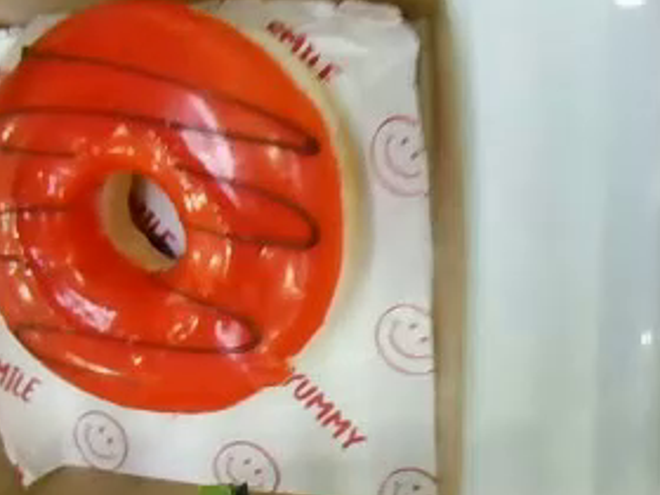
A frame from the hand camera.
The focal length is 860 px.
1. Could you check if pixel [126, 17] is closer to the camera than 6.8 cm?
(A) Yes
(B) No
(B) No
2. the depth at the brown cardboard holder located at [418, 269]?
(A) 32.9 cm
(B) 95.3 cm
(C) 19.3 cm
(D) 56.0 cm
(C) 19.3 cm
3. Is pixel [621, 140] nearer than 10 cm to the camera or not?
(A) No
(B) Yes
(A) No
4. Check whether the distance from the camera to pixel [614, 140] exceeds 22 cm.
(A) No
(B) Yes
(A) No
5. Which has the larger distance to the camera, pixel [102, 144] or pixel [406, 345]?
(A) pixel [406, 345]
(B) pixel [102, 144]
(A) pixel [406, 345]
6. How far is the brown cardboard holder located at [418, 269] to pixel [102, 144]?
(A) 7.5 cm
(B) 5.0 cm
(A) 7.5 cm
